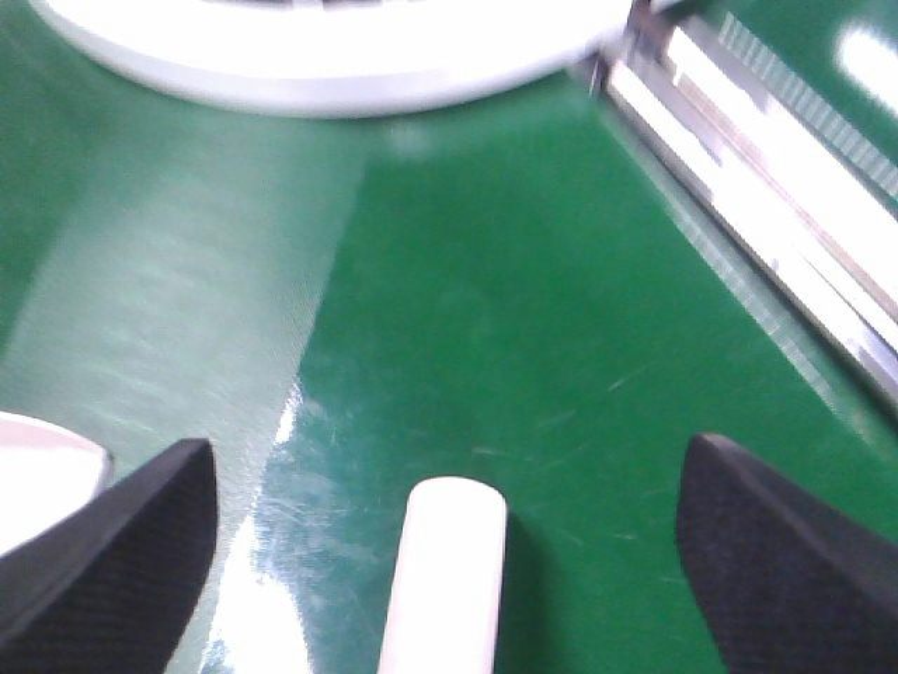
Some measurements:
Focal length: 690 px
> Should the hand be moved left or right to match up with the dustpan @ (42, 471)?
Left.
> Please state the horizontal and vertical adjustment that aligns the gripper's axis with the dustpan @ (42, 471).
191 mm to the left, 118 mm down.
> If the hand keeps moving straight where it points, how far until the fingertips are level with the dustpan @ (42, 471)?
~185 mm.
